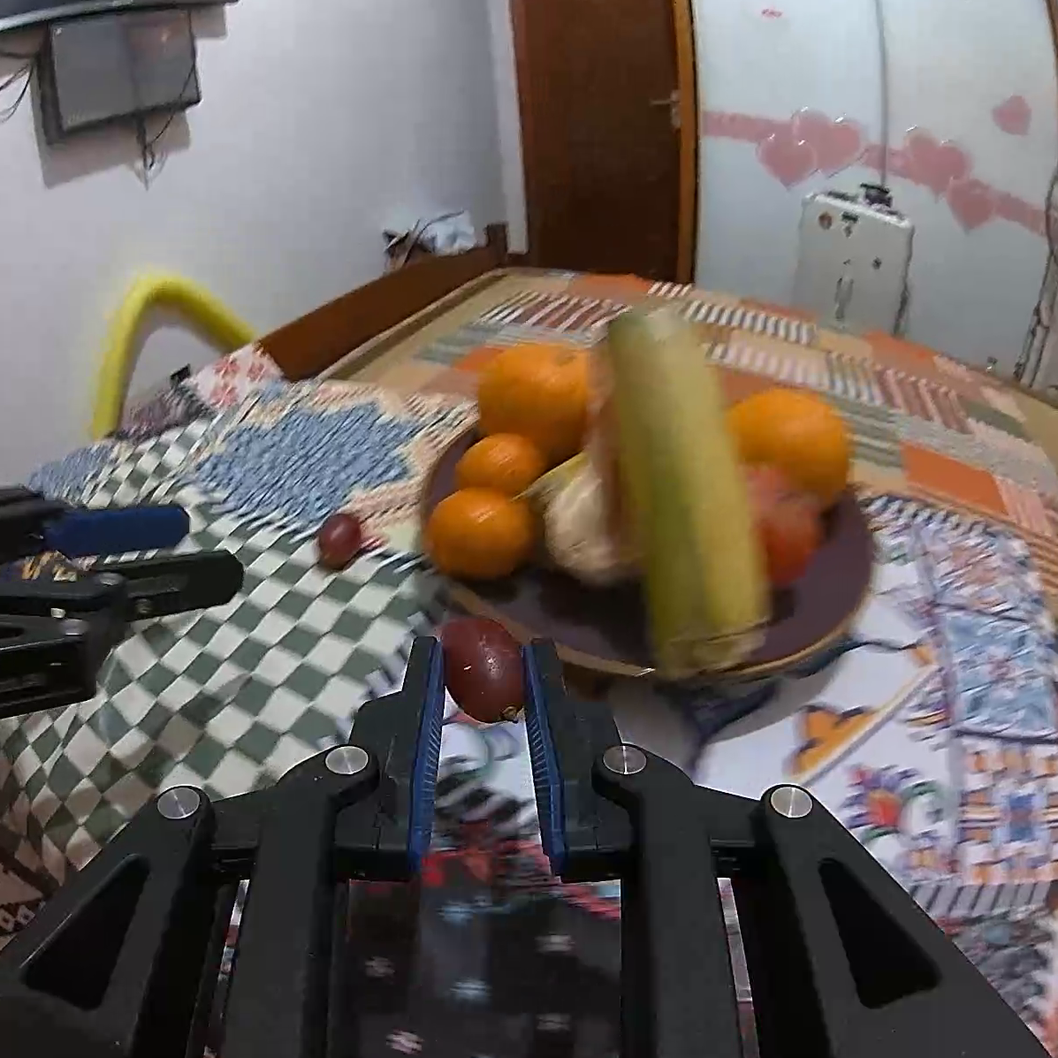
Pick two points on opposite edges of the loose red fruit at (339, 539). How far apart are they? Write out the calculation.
Physical span ≈ 2.5 cm
Edges: (339, 513), (339, 569)
Span in pixels = 569 − 513 = 56 px
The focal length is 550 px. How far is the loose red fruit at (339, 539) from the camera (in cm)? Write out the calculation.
Depth = focal length × physical span / span in pixels = 550 × 2.5 / 56 = 24.6 cm
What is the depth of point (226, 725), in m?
0.168
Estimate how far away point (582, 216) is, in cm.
238.6
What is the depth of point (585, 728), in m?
0.085
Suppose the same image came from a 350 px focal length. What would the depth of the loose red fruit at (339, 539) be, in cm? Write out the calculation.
Depth = focal length × physical span / span in pixels = 350 × 2.5 / 56 = 15.6 cm
